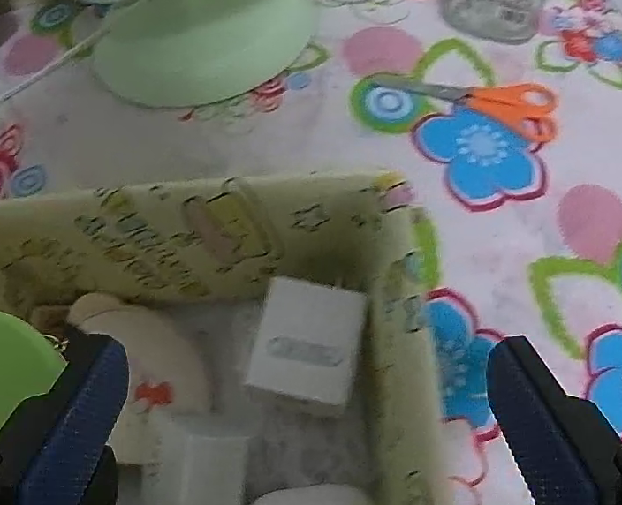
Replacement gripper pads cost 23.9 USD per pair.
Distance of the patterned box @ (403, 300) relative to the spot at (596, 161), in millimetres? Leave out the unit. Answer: 217
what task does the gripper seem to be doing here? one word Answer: sorting
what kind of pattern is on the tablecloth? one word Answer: floral
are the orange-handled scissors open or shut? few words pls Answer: blades shut
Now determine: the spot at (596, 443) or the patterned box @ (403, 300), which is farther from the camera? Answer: patterned box @ (403, 300)
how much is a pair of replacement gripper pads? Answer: A pair of replacement gripper pads costs 23.9 USD.
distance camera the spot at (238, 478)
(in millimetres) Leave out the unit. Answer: 191
